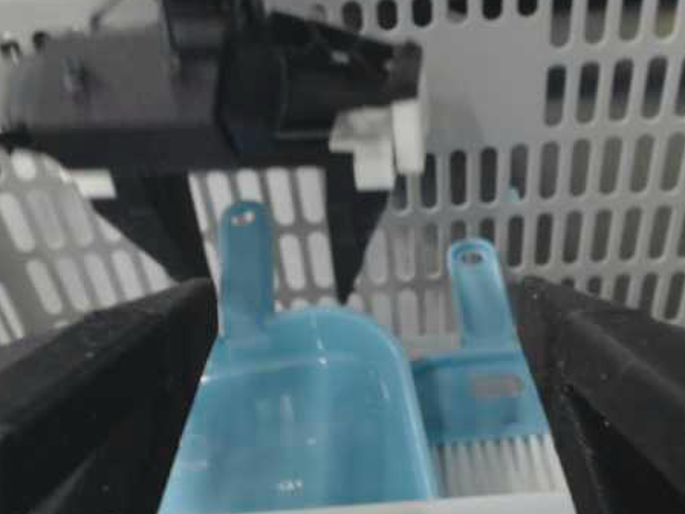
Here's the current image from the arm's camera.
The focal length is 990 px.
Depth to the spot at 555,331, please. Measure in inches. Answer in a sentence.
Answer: The spot at 555,331 sits about 5 inches away.
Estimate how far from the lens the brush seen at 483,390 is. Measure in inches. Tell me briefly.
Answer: Maybe 16 inches.
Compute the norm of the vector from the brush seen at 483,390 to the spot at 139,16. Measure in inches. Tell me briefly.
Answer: Roughly 8 inches.
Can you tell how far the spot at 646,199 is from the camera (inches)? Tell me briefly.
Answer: Around 19 inches.
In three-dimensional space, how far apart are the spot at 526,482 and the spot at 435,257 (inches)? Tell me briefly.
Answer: Looks like 6 inches.
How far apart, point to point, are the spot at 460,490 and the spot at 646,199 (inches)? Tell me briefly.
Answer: approx 7 inches
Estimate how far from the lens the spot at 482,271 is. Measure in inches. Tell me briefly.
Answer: Roughly 19 inches.
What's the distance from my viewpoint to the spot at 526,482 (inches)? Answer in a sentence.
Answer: The camera is 15 inches from the spot at 526,482.
